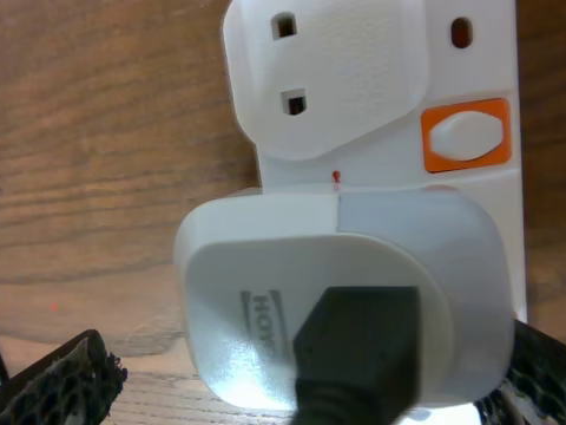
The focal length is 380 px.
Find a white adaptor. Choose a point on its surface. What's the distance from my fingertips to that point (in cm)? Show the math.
Where the fingertips would meet: at (270, 351), depth: about 9.5 cm
White adaptor: at (375, 80), depth: about 8.9 cm
Forward = object depth - fingertip depth = 8.9 - 9.5 = -0.6 cm
Right of the fingertips: about 2.4 cm
Down from the fingertips: about -6.5 cm
Straight-line distance = sqrt(forward^2 + right^2 + down^2) = sqrt((-0.6)^2 + 2.4^2 + (-6.5)^2) = 7.0 cm
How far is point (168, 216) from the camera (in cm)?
14.7
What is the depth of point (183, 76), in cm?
13.3
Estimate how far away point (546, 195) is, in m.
0.108
